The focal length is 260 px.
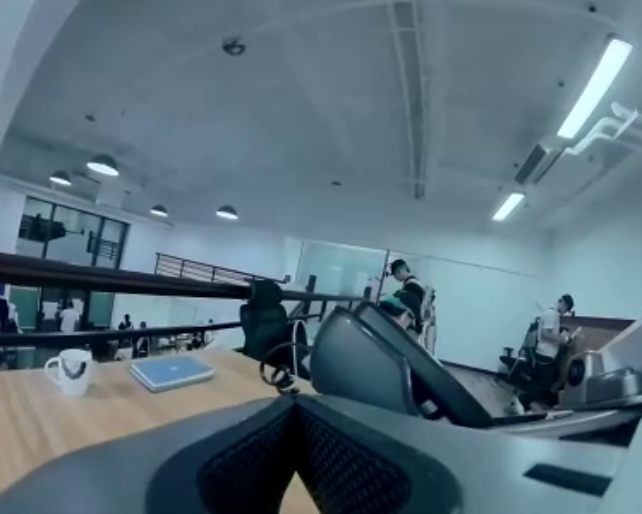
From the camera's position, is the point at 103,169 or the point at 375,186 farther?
the point at 375,186

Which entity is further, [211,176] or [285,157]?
[211,176]

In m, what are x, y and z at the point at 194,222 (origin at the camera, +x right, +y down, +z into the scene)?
(-3.020, -0.867, 5.766)

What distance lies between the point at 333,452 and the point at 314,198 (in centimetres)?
576.8

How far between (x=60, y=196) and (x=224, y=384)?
6.330m

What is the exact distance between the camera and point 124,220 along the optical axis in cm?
527.3

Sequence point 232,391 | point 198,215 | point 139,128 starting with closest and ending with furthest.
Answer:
point 232,391, point 139,128, point 198,215

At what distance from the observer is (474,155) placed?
354.6 centimetres

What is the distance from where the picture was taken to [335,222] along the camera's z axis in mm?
5656

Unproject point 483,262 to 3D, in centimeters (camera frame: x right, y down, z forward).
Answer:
(334.6, 7.3, 500.8)

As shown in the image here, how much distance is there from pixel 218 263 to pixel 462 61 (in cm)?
554.7

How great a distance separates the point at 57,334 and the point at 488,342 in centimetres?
632.0

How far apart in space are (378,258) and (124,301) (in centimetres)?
612.6

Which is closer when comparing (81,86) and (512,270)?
(81,86)

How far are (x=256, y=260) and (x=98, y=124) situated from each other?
401.1 cm

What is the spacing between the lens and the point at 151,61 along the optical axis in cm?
215.8

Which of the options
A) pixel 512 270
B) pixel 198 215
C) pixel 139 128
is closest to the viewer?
pixel 139 128

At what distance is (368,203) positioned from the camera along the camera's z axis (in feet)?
18.215

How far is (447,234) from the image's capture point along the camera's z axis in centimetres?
522.7

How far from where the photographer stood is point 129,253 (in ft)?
16.785

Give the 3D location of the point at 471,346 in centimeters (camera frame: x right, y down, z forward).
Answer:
(318.3, 181.1, 496.0)

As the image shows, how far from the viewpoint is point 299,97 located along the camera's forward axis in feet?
9.674

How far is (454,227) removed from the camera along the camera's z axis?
5224 millimetres
